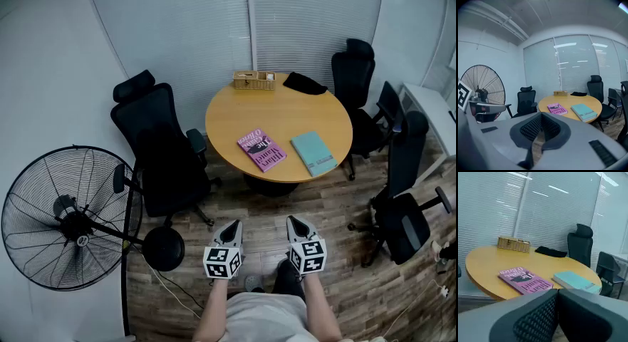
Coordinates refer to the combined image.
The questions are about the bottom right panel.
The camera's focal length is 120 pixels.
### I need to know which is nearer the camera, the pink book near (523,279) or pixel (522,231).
pink book near (523,279)

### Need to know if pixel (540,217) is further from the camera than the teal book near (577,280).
Yes.

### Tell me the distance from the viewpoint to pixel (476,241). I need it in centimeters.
114.0

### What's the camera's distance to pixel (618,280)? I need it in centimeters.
163.3

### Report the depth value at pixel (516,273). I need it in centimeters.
63.3

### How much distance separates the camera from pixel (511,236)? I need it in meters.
1.269

